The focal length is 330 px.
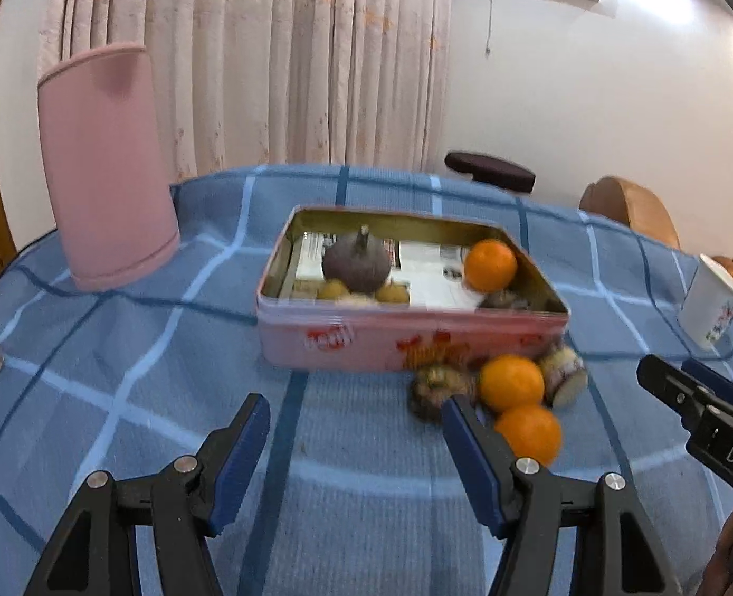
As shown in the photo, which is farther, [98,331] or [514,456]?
[98,331]

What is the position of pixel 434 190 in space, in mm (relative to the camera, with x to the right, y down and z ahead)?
(76, -120, 344)

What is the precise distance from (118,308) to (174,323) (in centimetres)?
6.8

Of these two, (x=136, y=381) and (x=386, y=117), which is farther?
(x=386, y=117)

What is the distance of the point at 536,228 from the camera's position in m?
0.337

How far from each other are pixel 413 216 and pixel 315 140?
3.767 feet

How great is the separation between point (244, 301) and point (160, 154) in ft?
0.622

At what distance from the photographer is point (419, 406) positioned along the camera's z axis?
0.532 feet

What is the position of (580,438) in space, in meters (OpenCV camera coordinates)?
(0.135, 0.085, 0.156)

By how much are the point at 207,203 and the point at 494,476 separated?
37.9 cm

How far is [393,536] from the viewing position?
0.113m

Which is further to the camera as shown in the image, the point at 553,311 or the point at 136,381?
the point at 553,311

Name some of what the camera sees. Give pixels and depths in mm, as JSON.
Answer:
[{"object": "brown knobbly fruit", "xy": [432, 382], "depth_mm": 164}, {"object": "stem", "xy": [362, 238], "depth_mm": 219}, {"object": "tall pink container", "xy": [105, 169], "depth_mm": 193}, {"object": "pink tin box", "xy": [403, 340], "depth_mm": 180}]

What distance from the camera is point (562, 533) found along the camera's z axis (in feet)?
0.353

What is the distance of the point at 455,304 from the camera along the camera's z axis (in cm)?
25.9

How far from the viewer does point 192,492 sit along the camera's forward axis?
0.197 ft

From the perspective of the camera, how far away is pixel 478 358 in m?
0.190

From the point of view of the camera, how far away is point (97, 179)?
0.630 ft
